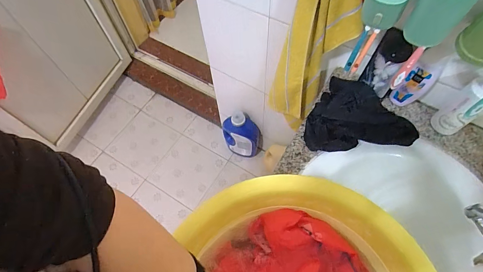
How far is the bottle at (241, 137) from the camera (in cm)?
131.3
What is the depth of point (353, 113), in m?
0.602
